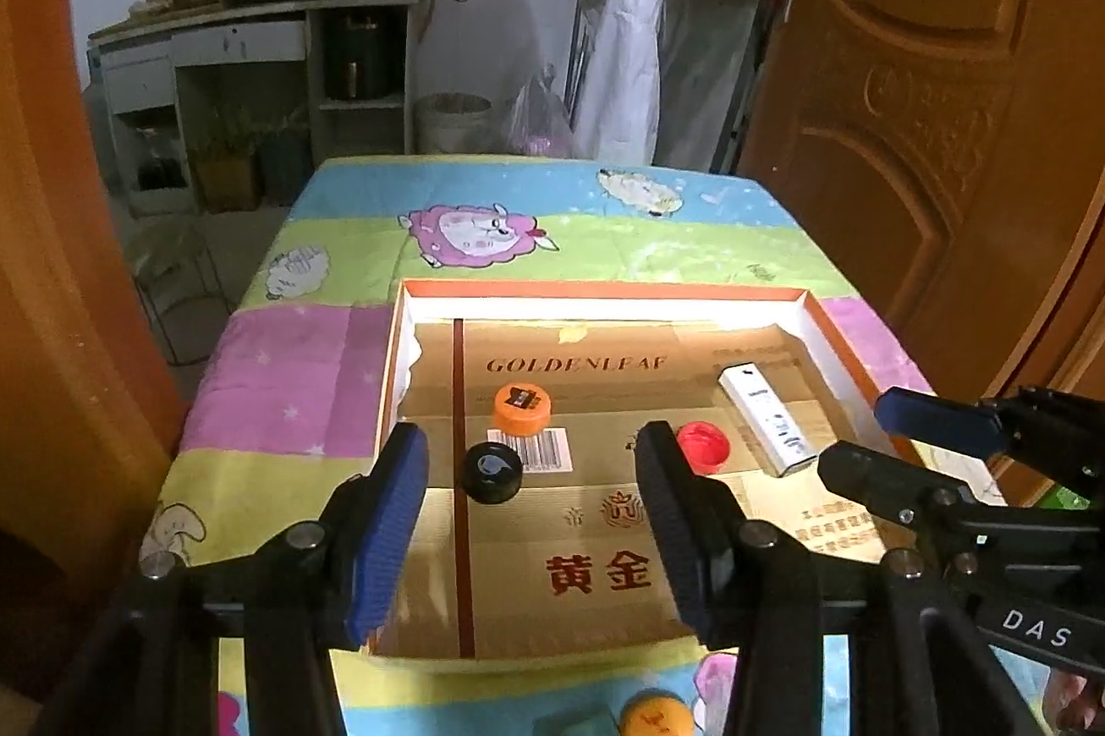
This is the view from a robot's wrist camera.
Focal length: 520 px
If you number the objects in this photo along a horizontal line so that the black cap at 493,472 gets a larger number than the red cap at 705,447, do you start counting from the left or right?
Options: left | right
right

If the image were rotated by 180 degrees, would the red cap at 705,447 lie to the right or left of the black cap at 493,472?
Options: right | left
left

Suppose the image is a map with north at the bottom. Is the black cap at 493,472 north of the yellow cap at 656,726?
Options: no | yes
no

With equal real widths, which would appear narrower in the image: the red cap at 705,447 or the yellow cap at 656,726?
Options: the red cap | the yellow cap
the red cap

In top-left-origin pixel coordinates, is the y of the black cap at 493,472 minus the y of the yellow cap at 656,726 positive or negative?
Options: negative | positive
negative

